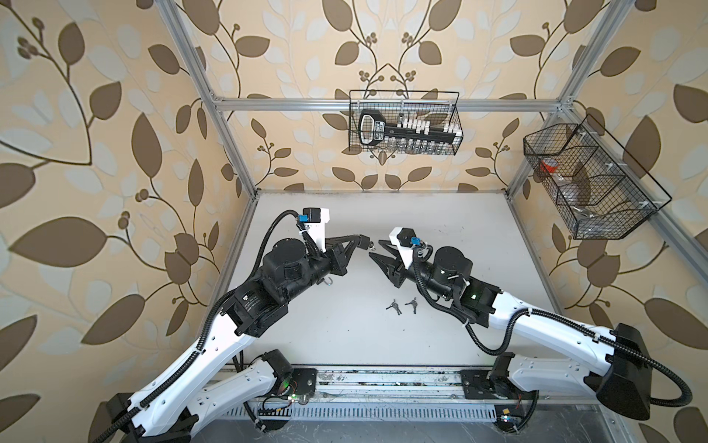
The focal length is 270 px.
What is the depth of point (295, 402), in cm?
72.0
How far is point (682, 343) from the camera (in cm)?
58.6
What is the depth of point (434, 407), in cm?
71.9
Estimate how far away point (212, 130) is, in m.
0.98
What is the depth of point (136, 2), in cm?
65.8
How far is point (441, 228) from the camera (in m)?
1.11
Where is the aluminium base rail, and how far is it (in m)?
(366, 384), 0.761 m
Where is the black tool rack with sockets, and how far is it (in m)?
(408, 135), 0.866 m
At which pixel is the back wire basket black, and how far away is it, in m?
(381, 122), 0.840 m
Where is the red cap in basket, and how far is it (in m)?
(550, 164), 0.893 m
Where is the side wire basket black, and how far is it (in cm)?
(600, 192), 74.3 cm
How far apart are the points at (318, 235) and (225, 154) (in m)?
0.75
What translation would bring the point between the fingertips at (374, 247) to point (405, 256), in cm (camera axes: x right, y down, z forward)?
6.6, 1.3, -6.3
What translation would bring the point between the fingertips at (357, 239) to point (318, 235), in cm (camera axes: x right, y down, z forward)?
-7.7, -1.3, -8.0
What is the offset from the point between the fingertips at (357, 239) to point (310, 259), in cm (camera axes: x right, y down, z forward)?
-8.6, 3.1, -11.3
